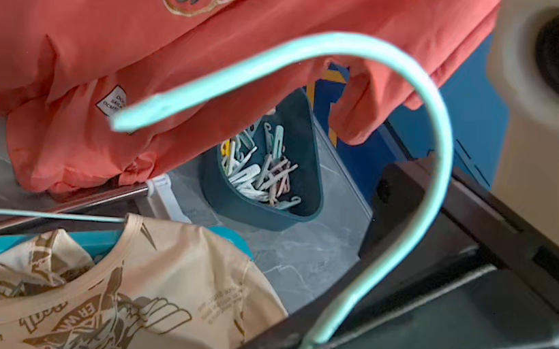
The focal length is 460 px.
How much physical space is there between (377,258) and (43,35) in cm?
36.1

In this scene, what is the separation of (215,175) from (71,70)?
0.734 feet

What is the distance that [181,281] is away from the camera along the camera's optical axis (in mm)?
399

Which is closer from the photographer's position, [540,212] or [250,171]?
[540,212]

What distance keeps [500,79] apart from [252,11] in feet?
0.80

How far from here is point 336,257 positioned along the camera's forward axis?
2.233ft

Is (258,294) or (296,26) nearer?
(296,26)

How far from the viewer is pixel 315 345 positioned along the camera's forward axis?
11.7 centimetres

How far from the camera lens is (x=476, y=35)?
1.055ft

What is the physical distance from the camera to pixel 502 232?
143 millimetres

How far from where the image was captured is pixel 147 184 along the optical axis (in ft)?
1.64

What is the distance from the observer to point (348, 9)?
328 millimetres

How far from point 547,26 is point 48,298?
0.34 meters

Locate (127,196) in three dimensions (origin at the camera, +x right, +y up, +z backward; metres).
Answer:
(-0.169, -0.022, -0.484)

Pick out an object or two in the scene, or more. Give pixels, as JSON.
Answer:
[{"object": "hanger", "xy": [149, 108]}]

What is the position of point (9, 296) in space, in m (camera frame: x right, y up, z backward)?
(-0.201, -0.085, -0.319)

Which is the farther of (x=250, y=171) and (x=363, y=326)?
(x=250, y=171)

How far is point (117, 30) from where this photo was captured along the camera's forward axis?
1.181 ft
